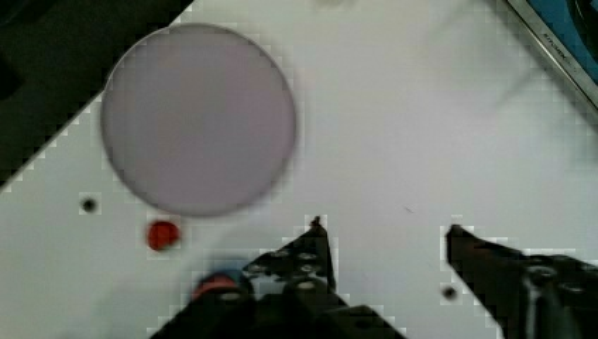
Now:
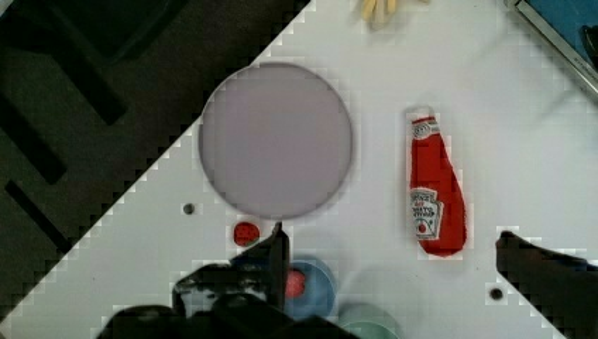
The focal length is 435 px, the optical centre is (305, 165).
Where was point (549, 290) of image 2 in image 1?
on the gripper
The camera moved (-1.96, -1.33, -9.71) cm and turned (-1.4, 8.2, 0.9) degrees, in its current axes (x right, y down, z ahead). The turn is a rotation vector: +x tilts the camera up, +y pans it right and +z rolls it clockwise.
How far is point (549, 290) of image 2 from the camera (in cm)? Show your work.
Match in image 1: it moves with the camera, so can't triangulate
Depth ≈ 13.8 cm
